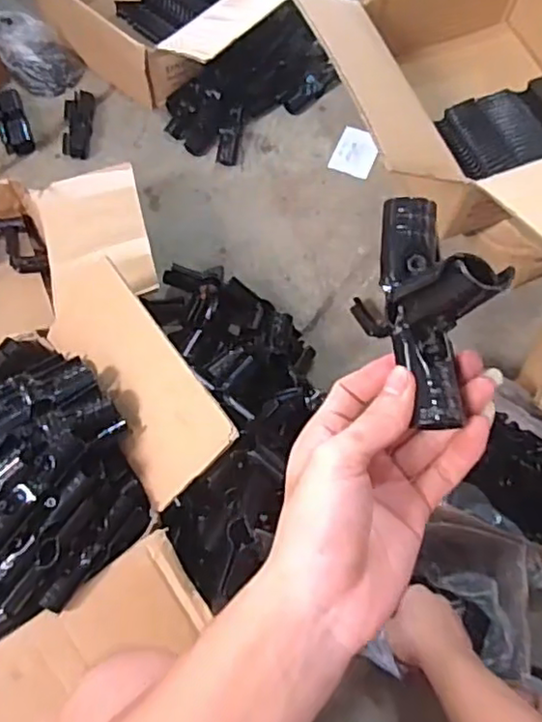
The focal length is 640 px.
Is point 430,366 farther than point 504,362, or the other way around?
point 504,362

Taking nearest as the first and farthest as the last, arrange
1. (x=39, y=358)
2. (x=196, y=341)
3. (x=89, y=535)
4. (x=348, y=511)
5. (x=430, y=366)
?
1. (x=348, y=511)
2. (x=430, y=366)
3. (x=89, y=535)
4. (x=39, y=358)
5. (x=196, y=341)

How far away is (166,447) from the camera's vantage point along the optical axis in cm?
68.8

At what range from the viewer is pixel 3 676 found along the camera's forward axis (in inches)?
25.40

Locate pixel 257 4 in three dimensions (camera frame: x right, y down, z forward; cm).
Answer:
(-2.5, -58.1, 100.8)

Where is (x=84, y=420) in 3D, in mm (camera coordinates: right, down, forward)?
(-196, 61, 658)

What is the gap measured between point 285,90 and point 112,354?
0.62m

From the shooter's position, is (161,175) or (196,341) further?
(161,175)

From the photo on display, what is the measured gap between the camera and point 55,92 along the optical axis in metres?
1.11

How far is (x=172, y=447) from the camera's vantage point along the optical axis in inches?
27.01

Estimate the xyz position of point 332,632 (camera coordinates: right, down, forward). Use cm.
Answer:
(2.7, 12.5, 31.2)

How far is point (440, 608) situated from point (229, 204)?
645 mm

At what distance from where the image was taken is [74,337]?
0.75 metres

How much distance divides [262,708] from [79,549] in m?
0.40

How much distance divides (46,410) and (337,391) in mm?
406

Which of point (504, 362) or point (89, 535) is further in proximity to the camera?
point (504, 362)

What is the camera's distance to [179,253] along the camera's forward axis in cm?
96.6

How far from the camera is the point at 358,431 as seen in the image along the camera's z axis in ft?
1.06

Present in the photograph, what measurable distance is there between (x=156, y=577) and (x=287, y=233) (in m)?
0.56

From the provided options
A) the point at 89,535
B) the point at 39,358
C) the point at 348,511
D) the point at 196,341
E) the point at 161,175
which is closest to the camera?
the point at 348,511

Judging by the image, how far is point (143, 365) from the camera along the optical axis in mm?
699

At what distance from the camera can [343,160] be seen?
1059mm

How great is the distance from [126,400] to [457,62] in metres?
0.69
